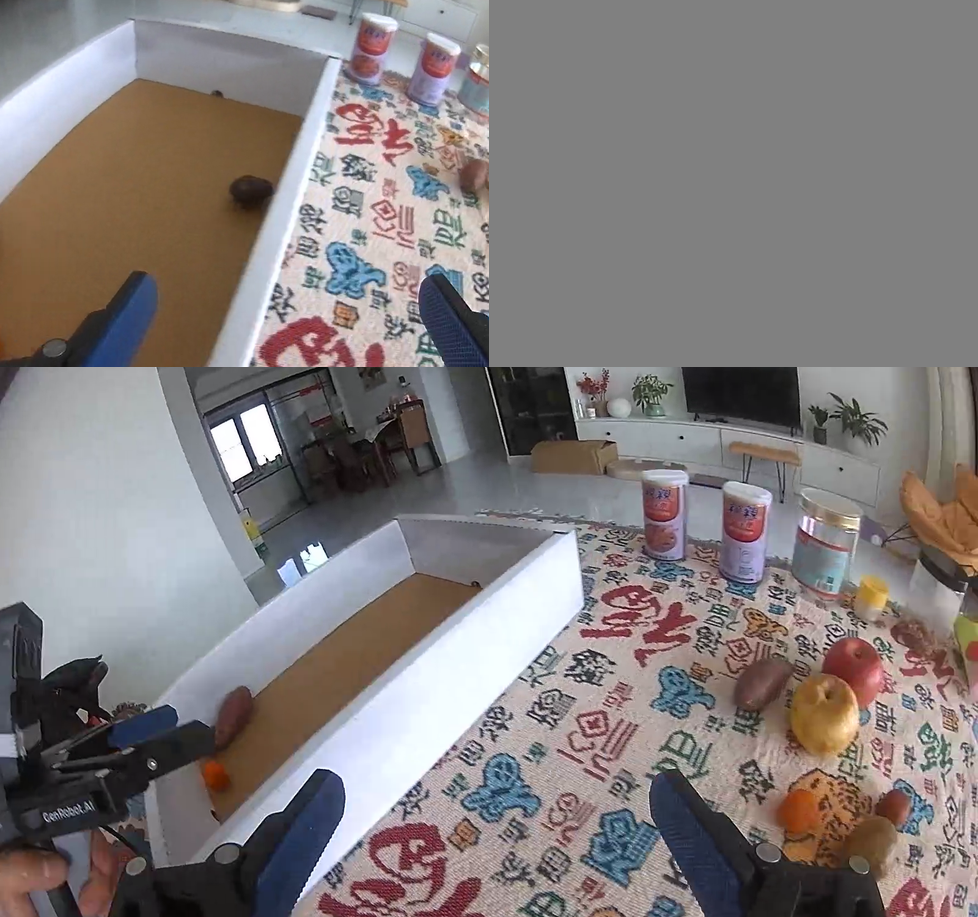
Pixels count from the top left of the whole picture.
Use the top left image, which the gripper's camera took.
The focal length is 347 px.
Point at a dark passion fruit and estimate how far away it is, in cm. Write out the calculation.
Location: (250, 191)
Edge pixels: (246, 210), (255, 176)
Apparent size = √((255 - 246)² + (210 - 176)²) = 35 px
True size ≈ 3.4 cm
Depth = focal length · true size / apparent size = 347 · 3.4 / 35 = 33.7 cm
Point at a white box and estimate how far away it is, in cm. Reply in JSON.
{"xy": [291, 195], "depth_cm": 22.7}
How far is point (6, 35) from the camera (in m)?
1.844
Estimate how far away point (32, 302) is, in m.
0.217
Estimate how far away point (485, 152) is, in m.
0.488
